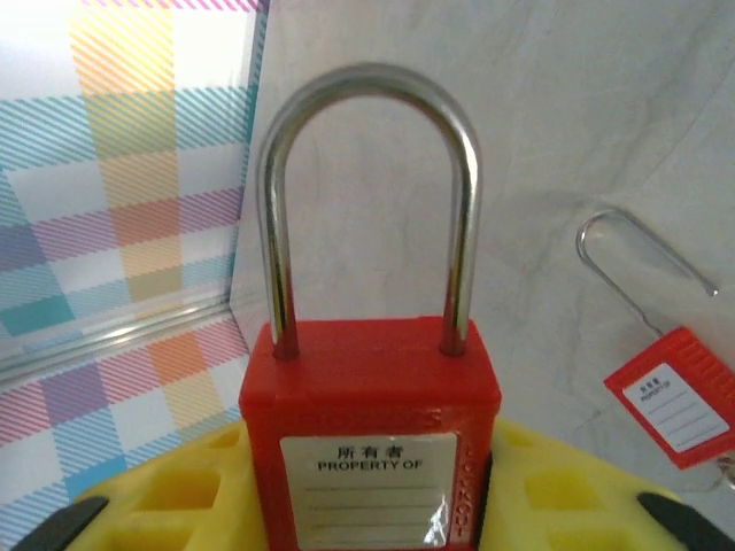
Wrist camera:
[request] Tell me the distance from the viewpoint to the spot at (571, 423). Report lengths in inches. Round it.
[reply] 10
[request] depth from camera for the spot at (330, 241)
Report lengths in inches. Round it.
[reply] 17
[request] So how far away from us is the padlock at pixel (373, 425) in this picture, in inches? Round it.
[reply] 3
